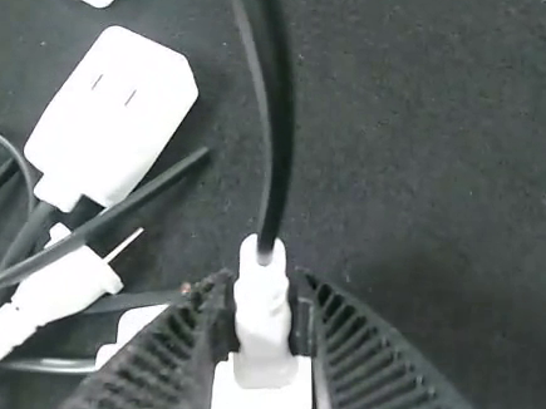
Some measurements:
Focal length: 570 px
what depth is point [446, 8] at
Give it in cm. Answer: 18.6 cm
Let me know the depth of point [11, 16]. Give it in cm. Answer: 20.6 cm
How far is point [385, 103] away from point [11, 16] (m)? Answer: 0.134 m
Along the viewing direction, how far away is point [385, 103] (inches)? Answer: 7.0 in
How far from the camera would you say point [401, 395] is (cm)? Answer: 8.8 cm
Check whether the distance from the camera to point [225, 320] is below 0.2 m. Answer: yes
